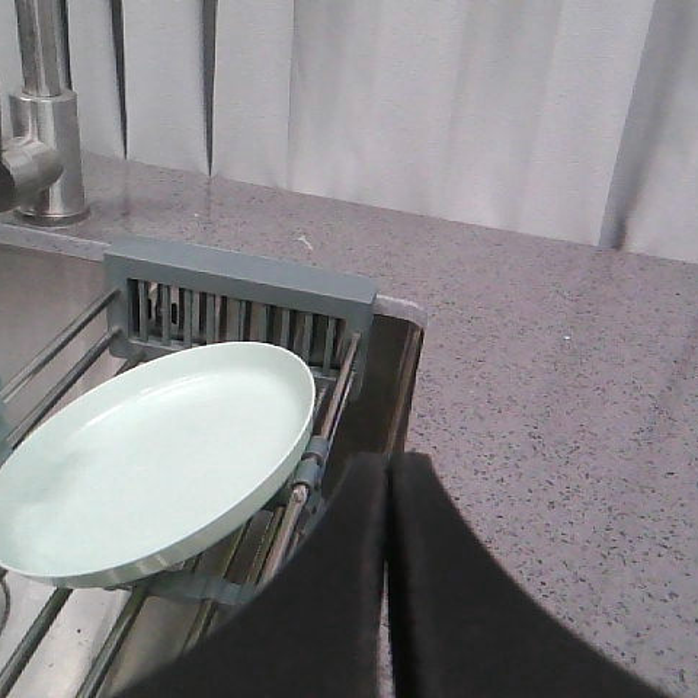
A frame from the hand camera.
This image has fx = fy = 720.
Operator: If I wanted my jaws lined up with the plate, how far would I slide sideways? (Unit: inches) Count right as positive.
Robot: -5.3
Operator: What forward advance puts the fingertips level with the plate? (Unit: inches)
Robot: 10.0
